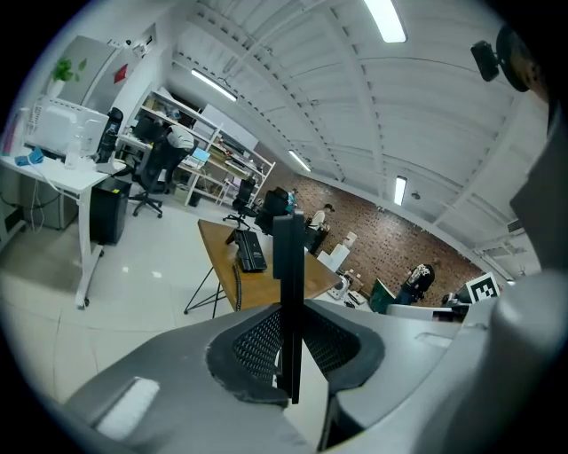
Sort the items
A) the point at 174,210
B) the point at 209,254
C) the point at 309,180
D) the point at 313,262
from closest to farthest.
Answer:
the point at 209,254, the point at 313,262, the point at 174,210, the point at 309,180

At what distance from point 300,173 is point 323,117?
9.698 feet

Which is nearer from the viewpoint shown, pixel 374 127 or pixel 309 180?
pixel 374 127

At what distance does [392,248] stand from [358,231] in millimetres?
982

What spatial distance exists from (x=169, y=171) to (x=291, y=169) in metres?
4.529

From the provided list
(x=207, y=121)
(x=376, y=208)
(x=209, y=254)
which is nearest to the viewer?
(x=209, y=254)

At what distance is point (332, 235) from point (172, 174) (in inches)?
152.76

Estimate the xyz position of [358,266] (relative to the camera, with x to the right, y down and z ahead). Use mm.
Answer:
(1901, 1025, 3219)

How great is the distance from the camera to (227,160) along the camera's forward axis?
3.092 metres

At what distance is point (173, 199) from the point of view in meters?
2.042

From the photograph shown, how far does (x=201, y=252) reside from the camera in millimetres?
1389

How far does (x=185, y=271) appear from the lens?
1.019 metres

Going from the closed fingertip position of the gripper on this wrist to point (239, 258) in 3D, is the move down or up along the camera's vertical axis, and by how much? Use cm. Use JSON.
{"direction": "down", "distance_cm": 7.1}

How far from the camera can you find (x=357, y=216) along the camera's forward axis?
352.2cm

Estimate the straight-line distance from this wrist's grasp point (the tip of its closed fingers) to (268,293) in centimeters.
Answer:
36.5

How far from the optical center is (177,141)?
3.327 feet

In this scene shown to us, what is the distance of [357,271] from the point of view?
3196 mm

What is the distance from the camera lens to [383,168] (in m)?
2.334

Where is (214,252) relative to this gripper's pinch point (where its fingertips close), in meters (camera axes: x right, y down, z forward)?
(-0.271, 0.037, 0.344)

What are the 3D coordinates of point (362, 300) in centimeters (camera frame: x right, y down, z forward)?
(171.9, 163.3, 256.1)

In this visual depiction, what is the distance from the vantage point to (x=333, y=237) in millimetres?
3802

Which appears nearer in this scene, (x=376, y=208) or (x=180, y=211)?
(x=180, y=211)

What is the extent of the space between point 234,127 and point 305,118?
3.669 meters

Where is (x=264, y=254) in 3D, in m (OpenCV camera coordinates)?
(-0.111, 0.139, 0.693)

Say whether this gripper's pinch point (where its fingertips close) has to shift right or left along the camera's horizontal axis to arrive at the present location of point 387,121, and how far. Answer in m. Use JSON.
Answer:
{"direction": "right", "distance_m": 1.426}

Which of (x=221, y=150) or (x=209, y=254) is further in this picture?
(x=221, y=150)

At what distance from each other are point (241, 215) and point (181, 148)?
179.5cm
